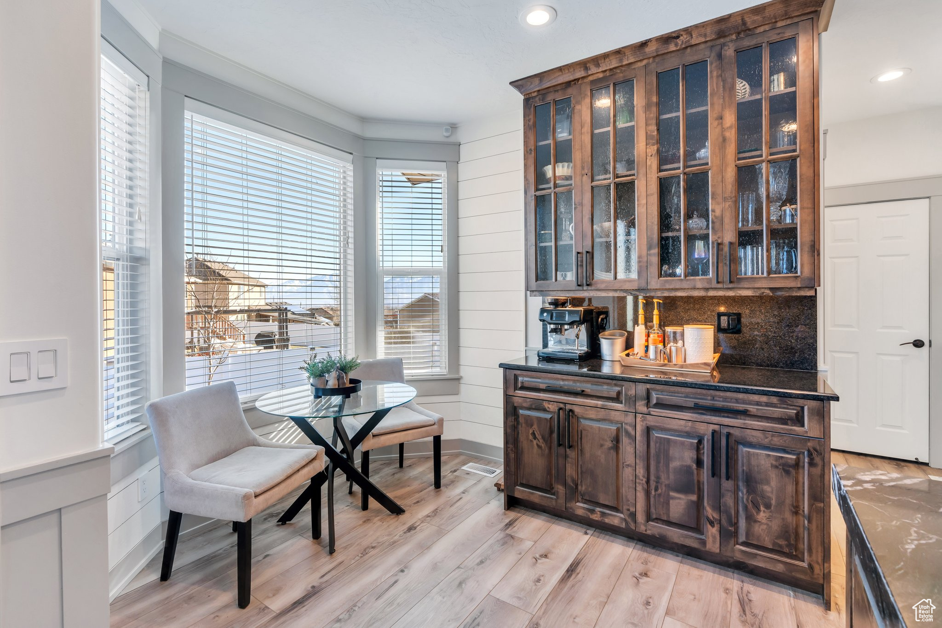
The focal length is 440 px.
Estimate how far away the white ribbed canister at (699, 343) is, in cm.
239.8
